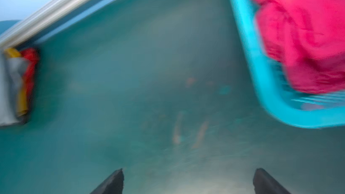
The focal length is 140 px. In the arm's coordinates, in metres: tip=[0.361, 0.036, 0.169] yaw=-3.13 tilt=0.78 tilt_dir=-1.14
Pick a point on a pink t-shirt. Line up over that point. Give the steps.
Pink t-shirt: at (322, 34)
Spot straight below the gripper: (219, 152)
Error right in the image ≈ 0.144 m
Error up in the image ≈ 0.142 m
Image right, in the arm's axes = (cos(yaw), sin(yaw)) = (cos(-3.13), sin(-3.13)) = (-1.000, -0.012)
Image up, in the arm's axes = (-sin(yaw), cos(yaw)) = (0.012, -1.000)
Move = error right × image right + error up × image up = 0.144 × (-1.000, -0.012) + 0.142 × (0.012, -1.000) = (-0.142, -0.144) m
Goal = tip + move = (0.361, 0.036) + (-0.142, -0.144) = (0.219, -0.108) m
Length of the move = √((-0.142)² + (-0.144)²) = 0.202 m
Lined up already (within 0.02 m)? 0.202 ≥ 0.02, so no
